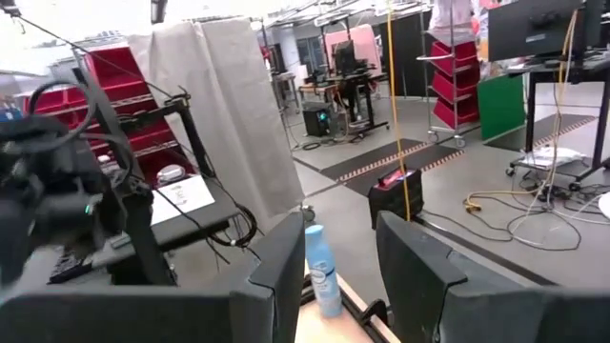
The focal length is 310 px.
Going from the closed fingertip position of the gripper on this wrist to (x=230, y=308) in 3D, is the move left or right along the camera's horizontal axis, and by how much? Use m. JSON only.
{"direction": "left", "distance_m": 0.021}

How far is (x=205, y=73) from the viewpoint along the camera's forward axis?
2097 mm

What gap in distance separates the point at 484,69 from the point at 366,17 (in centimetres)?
282.5

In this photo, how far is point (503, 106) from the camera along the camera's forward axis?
3681mm

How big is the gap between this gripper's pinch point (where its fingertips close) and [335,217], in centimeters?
279.4

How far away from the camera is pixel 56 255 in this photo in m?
1.174

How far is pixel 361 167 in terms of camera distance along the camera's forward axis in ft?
12.685

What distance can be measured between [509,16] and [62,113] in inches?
250.27

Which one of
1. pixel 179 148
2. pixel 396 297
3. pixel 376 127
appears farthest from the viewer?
pixel 376 127

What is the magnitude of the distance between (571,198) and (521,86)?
173.5cm

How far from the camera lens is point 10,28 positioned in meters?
4.375

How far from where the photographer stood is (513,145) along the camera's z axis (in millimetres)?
3564

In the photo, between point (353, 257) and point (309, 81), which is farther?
point (309, 81)

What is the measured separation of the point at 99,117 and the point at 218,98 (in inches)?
55.78

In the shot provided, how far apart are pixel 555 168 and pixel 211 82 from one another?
2.779 meters

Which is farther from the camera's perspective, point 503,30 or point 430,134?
point 430,134

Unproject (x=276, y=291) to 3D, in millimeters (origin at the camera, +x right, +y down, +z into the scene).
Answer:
(-7, 25, 66)

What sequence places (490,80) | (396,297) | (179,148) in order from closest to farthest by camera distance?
(396,297), (179,148), (490,80)

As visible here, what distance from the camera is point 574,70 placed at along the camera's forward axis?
2.165 meters

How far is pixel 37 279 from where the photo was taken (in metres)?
1.038

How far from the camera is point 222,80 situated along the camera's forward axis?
86.04 inches

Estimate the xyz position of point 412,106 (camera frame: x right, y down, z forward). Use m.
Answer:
(1.982, -1.305, 5.930)

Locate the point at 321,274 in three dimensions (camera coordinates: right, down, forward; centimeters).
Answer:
(2.8, 22.6, 69.1)

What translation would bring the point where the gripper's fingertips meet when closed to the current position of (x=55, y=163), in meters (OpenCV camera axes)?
(-0.271, -0.030, 0.205)

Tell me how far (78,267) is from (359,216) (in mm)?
2171

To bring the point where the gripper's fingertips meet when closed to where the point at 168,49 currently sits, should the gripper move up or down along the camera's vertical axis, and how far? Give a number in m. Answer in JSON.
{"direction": "up", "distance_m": 0.824}
